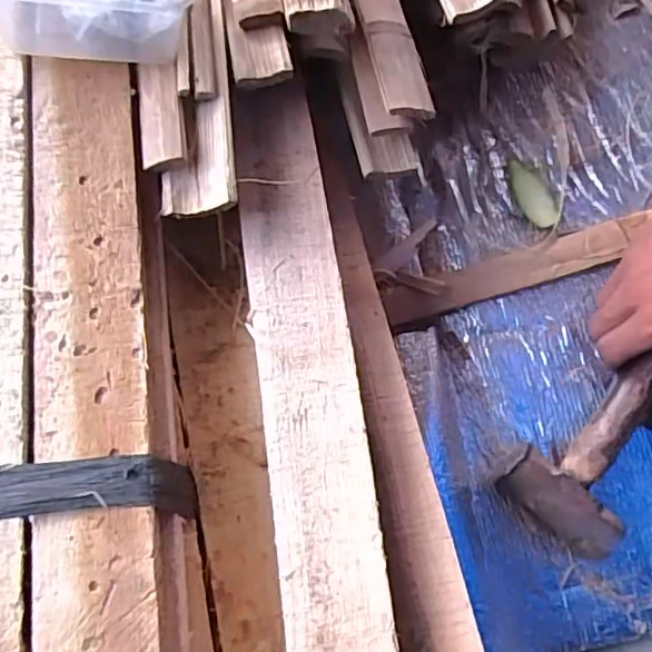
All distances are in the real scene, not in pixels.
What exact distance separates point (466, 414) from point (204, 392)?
0.185 metres

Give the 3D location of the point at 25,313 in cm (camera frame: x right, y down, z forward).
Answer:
(-13.5, -0.6, 29.1)

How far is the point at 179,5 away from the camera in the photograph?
305 mm

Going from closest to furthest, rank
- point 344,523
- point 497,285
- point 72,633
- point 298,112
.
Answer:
point 72,633
point 344,523
point 298,112
point 497,285

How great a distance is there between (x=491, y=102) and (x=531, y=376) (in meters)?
0.222

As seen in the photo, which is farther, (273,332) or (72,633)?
(273,332)

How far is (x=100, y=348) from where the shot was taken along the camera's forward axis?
0.293 meters

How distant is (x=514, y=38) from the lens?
460 mm

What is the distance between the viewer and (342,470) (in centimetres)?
30.7

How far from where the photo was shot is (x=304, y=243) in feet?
1.155

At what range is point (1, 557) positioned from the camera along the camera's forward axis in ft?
0.834

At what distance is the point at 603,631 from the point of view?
15.42 inches

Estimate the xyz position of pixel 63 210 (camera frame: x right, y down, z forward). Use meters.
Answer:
(-0.126, -0.055, 0.313)

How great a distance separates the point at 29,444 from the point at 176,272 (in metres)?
0.133

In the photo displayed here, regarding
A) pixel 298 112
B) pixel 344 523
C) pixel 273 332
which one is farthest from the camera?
pixel 298 112

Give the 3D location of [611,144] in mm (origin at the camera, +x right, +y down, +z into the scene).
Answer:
(222, -141, 491)

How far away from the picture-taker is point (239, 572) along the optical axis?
32.1 cm

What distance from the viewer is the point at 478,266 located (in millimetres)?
451

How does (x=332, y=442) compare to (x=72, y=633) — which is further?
(x=332, y=442)

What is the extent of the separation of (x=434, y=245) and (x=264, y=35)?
18.7 cm

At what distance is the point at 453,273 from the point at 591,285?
101 millimetres

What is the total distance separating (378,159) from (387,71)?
0.160ft
